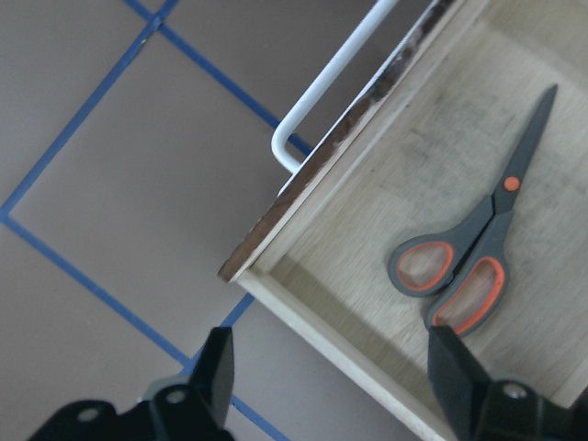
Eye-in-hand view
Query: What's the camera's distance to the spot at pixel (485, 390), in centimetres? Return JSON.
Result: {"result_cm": 11.1}
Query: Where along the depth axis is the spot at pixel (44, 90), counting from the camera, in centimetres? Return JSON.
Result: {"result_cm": 41.6}
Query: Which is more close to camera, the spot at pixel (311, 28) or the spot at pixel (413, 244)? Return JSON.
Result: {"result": "spot at pixel (413, 244)"}
